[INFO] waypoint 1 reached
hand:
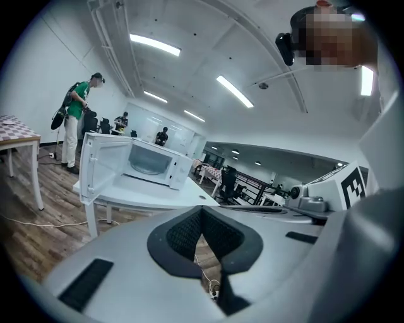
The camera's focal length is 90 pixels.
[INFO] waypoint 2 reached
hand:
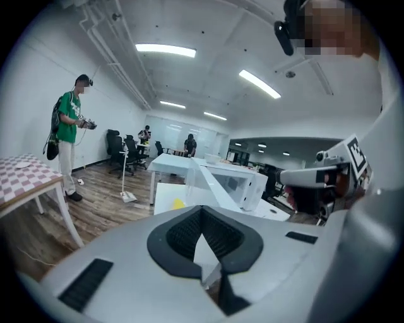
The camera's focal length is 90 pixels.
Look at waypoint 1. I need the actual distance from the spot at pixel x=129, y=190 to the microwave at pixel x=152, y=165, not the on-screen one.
0.41 m
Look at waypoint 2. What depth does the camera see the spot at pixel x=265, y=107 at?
3.34 m
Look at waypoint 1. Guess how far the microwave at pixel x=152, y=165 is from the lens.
0.82 m
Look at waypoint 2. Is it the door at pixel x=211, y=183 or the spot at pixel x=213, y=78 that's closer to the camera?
the door at pixel x=211, y=183
